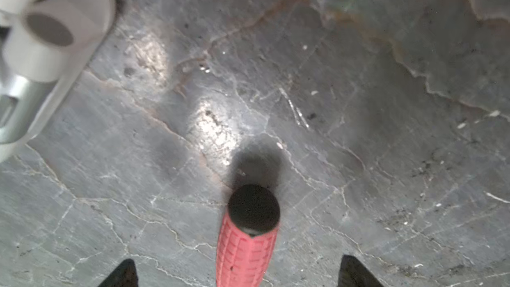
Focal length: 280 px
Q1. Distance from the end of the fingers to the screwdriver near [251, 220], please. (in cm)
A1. 2.0 cm

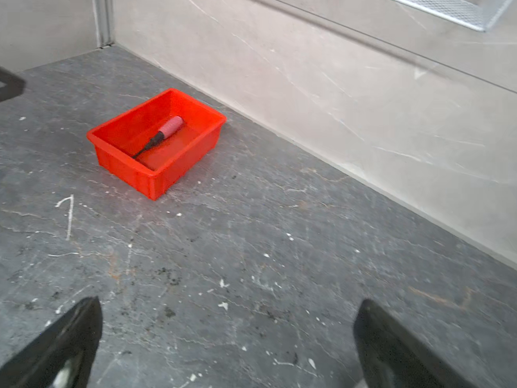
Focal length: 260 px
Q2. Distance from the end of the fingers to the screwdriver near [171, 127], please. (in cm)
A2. 41.9 cm

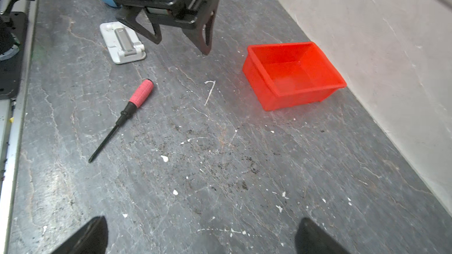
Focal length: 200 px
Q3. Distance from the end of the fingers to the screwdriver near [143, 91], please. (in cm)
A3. 28.8 cm

